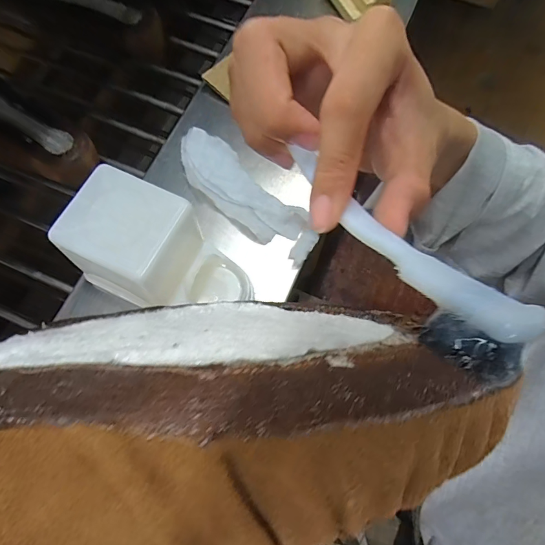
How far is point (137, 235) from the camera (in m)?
0.332
